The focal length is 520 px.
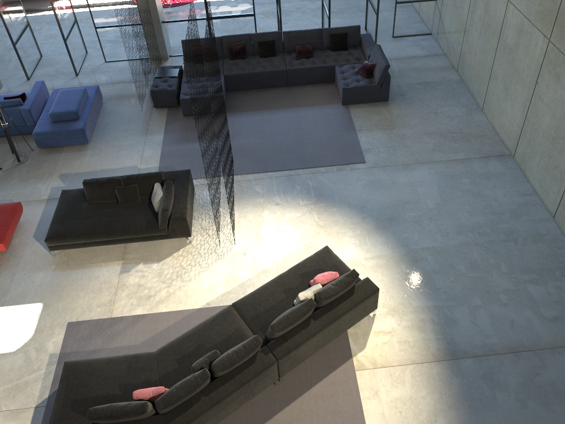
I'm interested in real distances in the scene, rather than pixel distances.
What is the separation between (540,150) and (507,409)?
3.91 meters

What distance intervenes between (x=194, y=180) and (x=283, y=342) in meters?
3.72

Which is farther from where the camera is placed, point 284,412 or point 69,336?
point 69,336

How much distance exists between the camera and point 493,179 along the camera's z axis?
335 inches

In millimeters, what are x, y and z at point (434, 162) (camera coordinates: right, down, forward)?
(2634, -852, 8867)

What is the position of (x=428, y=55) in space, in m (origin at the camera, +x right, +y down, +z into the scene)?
(3.32, -3.52, 11.28)

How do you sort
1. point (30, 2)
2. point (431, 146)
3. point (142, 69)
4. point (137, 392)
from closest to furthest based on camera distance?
point (137, 392), point (431, 146), point (142, 69), point (30, 2)

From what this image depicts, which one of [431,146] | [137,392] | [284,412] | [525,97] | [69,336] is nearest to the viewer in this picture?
[137,392]

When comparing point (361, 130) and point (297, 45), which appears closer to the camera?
point (361, 130)

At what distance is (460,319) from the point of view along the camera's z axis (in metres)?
6.86

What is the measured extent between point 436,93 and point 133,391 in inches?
304

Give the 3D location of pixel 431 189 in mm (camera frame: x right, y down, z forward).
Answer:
(2437, -367, 8428)

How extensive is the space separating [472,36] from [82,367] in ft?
28.3

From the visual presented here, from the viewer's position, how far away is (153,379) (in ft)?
19.9

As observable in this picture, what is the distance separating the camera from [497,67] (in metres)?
8.90

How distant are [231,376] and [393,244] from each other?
3109mm

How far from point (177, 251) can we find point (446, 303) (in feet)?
12.7

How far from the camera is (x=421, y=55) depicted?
11297 millimetres

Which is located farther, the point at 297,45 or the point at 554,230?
the point at 297,45

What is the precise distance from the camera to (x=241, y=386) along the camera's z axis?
5849 millimetres

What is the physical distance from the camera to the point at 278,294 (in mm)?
6742

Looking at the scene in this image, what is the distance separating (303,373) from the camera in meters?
6.48

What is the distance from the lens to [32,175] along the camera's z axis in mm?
9170
